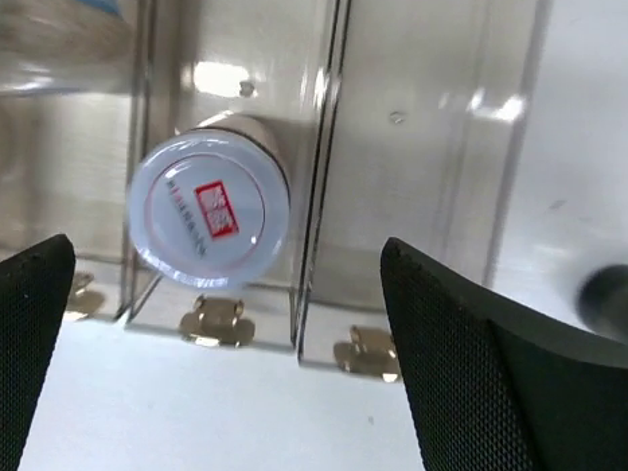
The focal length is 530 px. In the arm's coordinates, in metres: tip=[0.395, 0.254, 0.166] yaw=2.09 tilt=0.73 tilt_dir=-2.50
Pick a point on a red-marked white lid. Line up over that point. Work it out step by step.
Red-marked white lid: pixel (209, 194)
Where the gripper would land: (244, 216)
Gap right in the picture ≈ -0.013 m
Gap up in the picture ≈ 0.007 m
Picture right, in the arm's axes = (cos(yaw), sin(yaw)) = (cos(2.09), sin(2.09)) = (-0.496, 0.868)
Picture up, in the arm's axes = (-sin(yaw), cos(yaw)) = (-0.868, -0.496)
Move = gap right × picture right + gap up × picture up = -0.013 × (-0.496, 0.868) + 0.007 × (-0.868, -0.496) = (0.000, -0.015) m
New position = tip + move = (0.395, 0.254) + (0.000, -0.015) = (0.395, 0.239) m
Distance to move = √(0.000² + (-0.015)²) = 0.015 m
Lined up already (within 0.02 m)? 0.015 < 0.02, so yes
